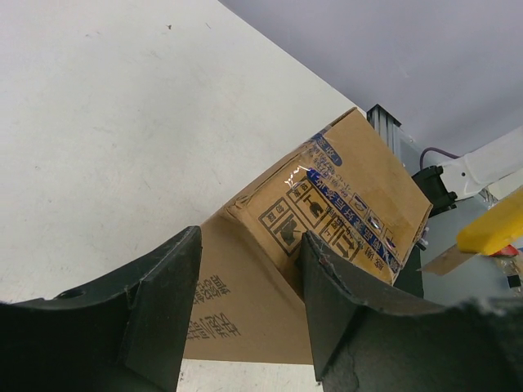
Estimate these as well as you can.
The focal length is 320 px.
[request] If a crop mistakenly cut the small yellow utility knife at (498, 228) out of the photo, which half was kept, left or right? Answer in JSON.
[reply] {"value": "left"}
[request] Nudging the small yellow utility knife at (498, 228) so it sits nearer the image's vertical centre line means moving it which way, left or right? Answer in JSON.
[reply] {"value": "left"}
